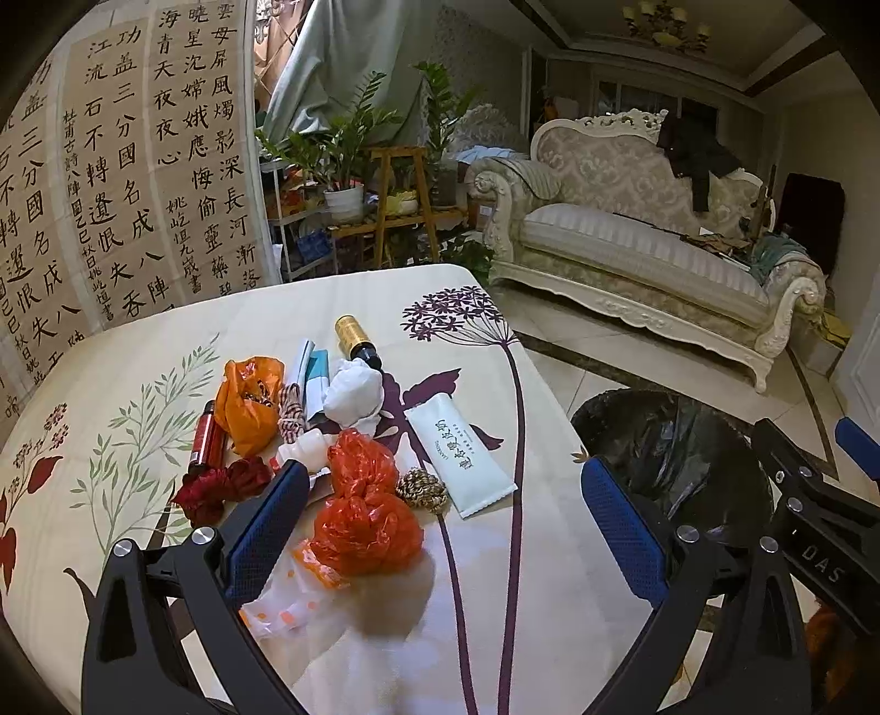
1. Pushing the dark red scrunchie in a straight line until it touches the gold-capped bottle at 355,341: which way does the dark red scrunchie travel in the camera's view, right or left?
right
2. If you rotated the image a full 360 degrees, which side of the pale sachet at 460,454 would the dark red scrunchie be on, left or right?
left
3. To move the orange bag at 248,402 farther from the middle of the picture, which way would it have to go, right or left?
left
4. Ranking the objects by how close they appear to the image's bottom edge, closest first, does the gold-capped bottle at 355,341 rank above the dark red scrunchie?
no
